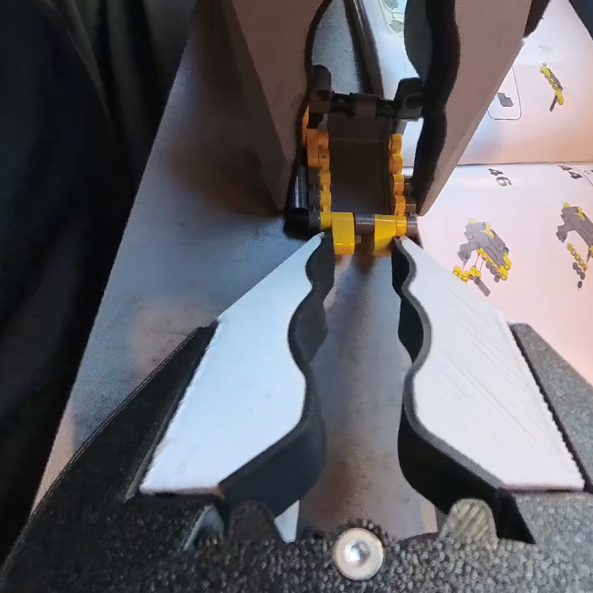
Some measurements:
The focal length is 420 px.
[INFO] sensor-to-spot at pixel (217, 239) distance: 147 millimetres
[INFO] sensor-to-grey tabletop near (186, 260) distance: 143 millimetres
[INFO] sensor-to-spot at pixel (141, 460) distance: 73 millimetres
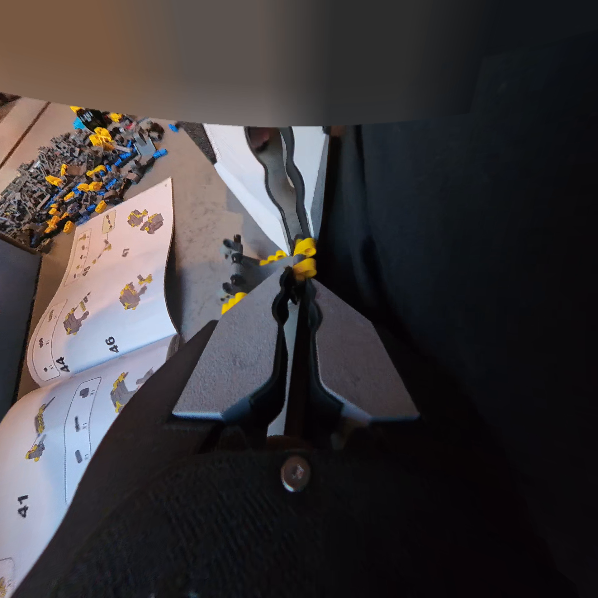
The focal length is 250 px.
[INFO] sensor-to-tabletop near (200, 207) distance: 230 millimetres
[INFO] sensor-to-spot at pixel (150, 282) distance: 191 millimetres
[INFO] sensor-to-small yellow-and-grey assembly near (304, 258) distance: 142 millimetres
